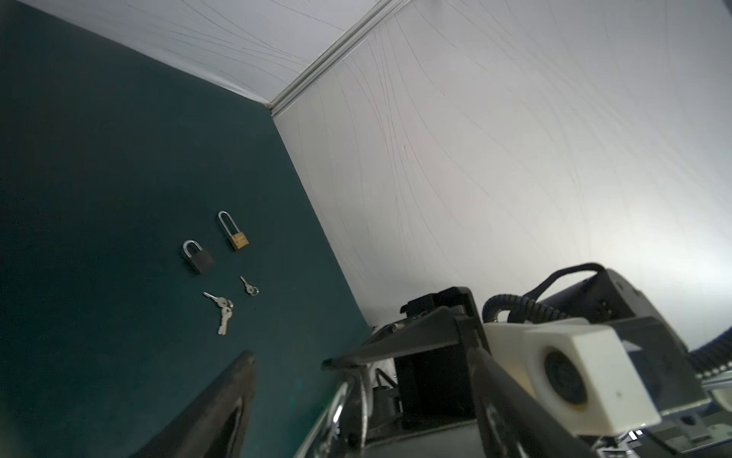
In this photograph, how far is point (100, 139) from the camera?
1.186 feet

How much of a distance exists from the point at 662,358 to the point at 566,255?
0.62m

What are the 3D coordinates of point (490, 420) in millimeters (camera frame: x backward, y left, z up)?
(-78, -39, -57)

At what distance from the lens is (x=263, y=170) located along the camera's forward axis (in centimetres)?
64.0

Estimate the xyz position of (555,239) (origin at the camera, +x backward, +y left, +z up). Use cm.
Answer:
(-60.2, -45.6, -4.3)

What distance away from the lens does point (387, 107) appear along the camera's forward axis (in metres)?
0.71

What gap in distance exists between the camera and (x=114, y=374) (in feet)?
0.91

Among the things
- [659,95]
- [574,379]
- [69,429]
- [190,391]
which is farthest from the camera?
[659,95]

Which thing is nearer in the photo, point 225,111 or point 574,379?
point 574,379

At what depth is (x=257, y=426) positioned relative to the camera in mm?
377

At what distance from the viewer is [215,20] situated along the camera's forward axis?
51.1cm

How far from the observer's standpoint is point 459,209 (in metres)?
0.67

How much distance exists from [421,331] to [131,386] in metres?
0.34

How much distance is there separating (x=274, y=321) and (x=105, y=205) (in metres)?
0.30

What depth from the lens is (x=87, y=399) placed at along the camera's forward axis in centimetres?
25.4

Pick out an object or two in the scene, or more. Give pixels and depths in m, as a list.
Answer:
- dark padlock (198,257): 0.399 m
- brass padlock (236,237): 0.473 m

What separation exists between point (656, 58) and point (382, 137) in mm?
578

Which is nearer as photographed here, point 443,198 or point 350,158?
point 443,198
